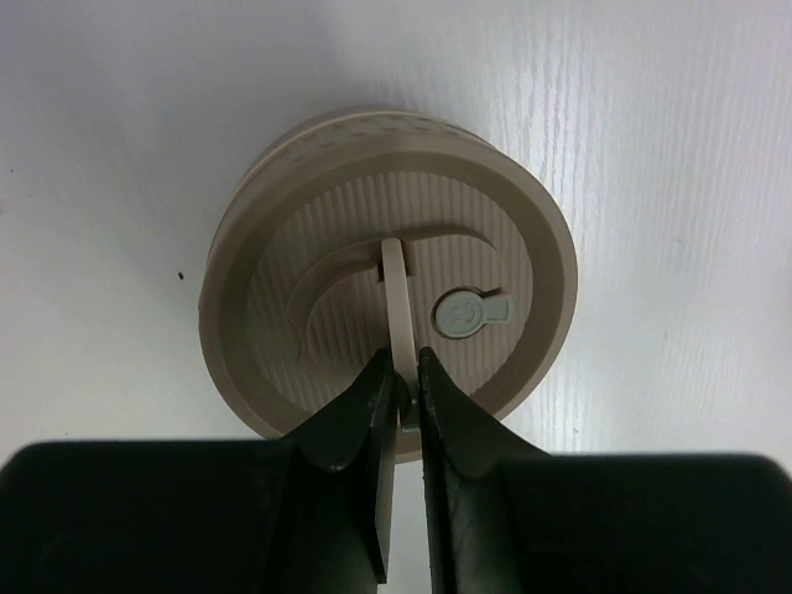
Which way is the round beige lid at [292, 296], left or right of the gripper jaws?
Answer:
Left.
If we only count the gripper's forward direction, how far is the round beige lid from the fingertips? [mm]
Answer:
Approx. 8 mm.
